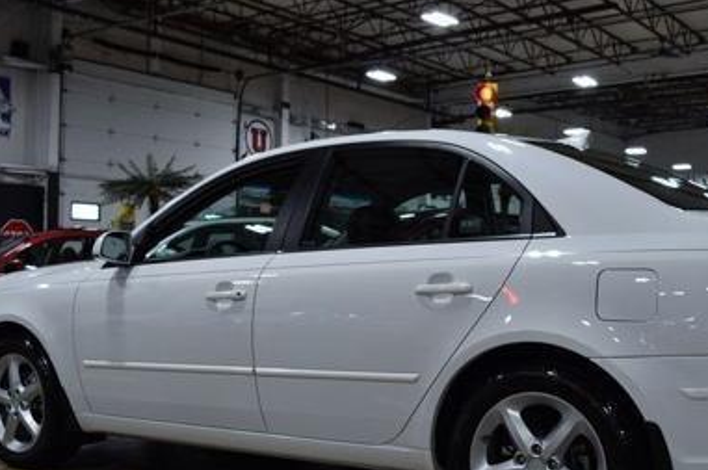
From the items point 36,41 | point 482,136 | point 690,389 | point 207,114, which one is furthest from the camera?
point 207,114

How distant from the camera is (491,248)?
119 inches

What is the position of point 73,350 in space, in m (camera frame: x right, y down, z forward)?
(-1.27, 0.53, 4.30)

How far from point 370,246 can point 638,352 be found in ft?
3.59

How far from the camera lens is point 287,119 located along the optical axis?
26107 mm

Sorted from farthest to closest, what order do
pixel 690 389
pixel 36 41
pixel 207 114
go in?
pixel 207 114, pixel 36 41, pixel 690 389

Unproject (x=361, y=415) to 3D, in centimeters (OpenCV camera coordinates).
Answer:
(3, 64, 325)

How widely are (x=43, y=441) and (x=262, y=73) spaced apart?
21.0m

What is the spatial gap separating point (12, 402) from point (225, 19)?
19583 millimetres

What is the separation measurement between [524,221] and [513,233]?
2.1 inches

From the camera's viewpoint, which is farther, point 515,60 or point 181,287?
point 515,60

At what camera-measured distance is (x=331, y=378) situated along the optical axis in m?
3.32

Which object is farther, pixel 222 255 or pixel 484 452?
pixel 222 255

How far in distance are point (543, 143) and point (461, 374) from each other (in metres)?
0.93

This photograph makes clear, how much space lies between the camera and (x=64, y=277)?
4451mm

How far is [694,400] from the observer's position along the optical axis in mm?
2585

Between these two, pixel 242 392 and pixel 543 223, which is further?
pixel 242 392

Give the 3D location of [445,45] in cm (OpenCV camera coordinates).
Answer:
(237, -490, 2399)

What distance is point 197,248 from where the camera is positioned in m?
4.12

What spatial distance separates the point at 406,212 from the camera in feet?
11.1

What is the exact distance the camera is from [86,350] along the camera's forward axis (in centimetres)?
424

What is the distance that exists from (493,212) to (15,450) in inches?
111

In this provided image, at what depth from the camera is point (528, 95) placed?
28240mm
